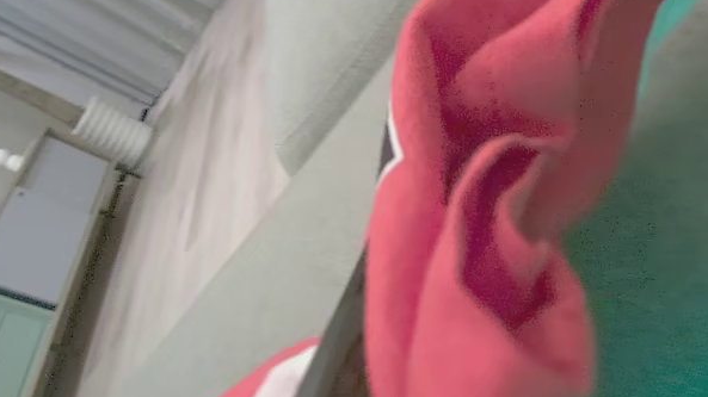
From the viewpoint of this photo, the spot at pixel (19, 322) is 7.3 ft away.
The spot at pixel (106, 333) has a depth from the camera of 7.4 ft.
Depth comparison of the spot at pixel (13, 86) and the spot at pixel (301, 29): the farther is the spot at pixel (13, 86).
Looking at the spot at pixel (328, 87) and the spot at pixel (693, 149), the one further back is the spot at pixel (328, 87).
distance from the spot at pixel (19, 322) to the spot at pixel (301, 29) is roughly 6.9 ft
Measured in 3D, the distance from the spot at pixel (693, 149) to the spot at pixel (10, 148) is 11.2 ft.
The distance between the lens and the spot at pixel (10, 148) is 10.1 ft.
